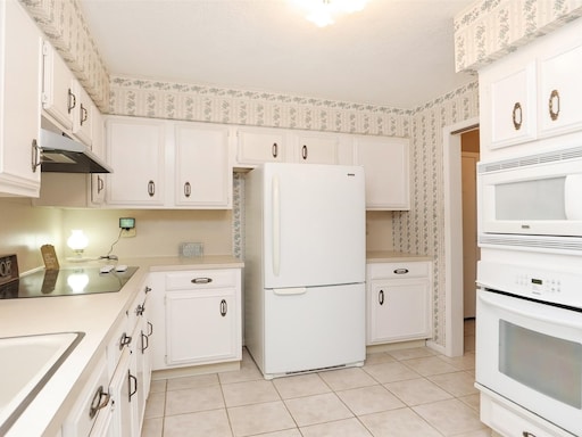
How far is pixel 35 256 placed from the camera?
2.29 m

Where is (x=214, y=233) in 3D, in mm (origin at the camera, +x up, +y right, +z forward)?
(-135, -675, 3231)

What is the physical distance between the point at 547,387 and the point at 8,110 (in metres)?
2.22

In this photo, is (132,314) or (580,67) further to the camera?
(132,314)

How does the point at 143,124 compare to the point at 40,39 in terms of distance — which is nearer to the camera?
the point at 40,39

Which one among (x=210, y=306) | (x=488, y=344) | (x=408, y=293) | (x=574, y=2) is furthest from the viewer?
(x=408, y=293)

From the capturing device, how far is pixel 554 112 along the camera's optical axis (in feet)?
4.81

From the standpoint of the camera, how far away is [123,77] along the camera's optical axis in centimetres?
275

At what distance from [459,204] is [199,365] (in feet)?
8.02

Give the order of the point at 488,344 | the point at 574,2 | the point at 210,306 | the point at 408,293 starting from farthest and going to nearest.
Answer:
the point at 408,293
the point at 210,306
the point at 488,344
the point at 574,2

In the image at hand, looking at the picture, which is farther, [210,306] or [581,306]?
[210,306]

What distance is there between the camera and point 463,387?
248cm

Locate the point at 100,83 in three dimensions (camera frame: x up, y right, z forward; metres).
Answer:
(0.87, -1.23, 2.38)

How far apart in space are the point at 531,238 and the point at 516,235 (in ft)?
0.29

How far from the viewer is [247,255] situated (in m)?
3.14

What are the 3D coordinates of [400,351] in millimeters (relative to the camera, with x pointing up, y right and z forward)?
(-1168, 969, 3187)

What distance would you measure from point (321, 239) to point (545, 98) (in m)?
1.59

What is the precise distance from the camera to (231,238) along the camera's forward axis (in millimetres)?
3269

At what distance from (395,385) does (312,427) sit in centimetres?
79

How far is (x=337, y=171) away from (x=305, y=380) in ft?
5.05

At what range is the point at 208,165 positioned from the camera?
291cm

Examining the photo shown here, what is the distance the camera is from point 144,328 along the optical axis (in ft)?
6.98

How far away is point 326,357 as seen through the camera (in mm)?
2711
